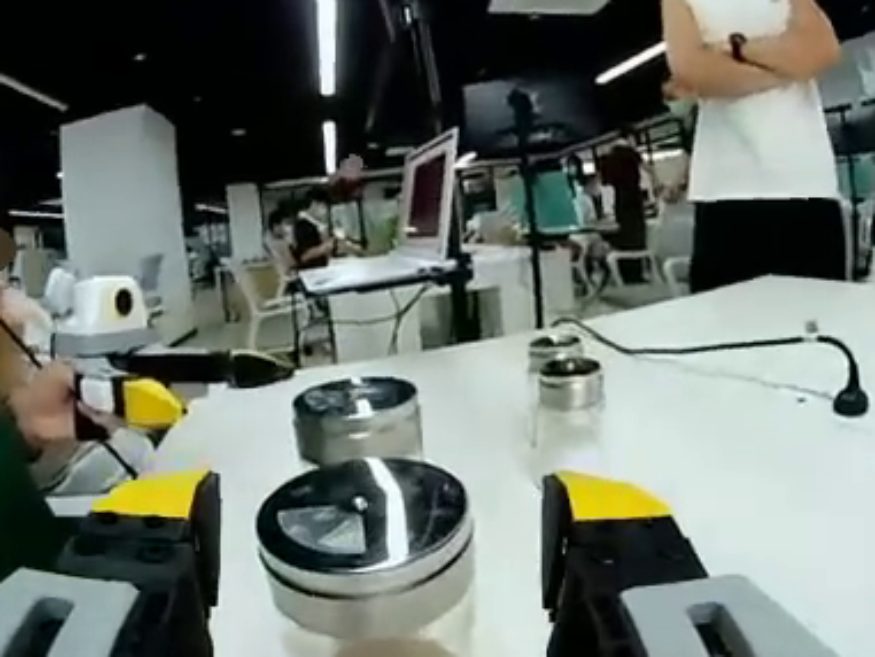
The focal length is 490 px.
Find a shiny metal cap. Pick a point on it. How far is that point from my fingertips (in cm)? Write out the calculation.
Where the fingertips would meet: at (421, 456), depth ≈ 12.8 cm
Shiny metal cap: at (347, 419), depth ≈ 18.1 cm
Forward = object depth - fingertip depth = 18.1 - 12.8 = 5.3 cm
Right of the fingertips ≈ -2.4 cm
Down from the fingertips ≈ 0.7 cm
Straight-line distance = sqrt(forward^2 + right^2 + down^2) = sqrt(5.3^2 + (-2.4)^2 + 0.7^2) = 5.9 cm
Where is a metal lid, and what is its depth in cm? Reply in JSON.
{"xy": [364, 524], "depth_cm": 10.2}
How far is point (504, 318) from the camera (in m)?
2.14
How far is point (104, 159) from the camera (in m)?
3.73
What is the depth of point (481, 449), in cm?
38.9
